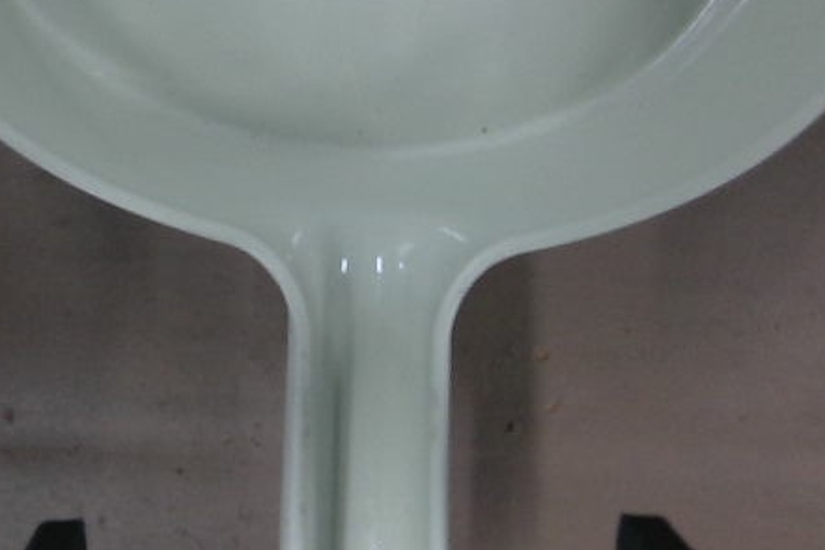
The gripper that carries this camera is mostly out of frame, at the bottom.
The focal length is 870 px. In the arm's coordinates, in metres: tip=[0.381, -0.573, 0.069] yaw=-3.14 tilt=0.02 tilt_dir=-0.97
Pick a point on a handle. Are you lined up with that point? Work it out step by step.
Handle: at (363, 468)
Spot straight below the gripper: (347, 536)
Error right in the image ~ 0.003 m
Error up in the image ~ 0.011 m
Image right, in the arm's axes = (cos(yaw), sin(yaw)) = (cos(-3.14), sin(-3.14)) = (-1.000, -0.002)
Image up, in the arm's axes = (-sin(yaw), cos(yaw)) = (0.002, -1.000)
Move = error right * image right + error up * image up = 0.003 * (-1.000, -0.002) + 0.011 * (0.002, -1.000) = (-0.003, -0.011) m
Goal = tip + move = (0.381, -0.573) + (-0.003, -0.011) = (0.378, -0.584) m
Length of the move = sqrt((-0.003)**2 + (-0.011)**2) = 0.011 m
Lined up (within 0.02 m)? 0.011 < 0.02, so yes
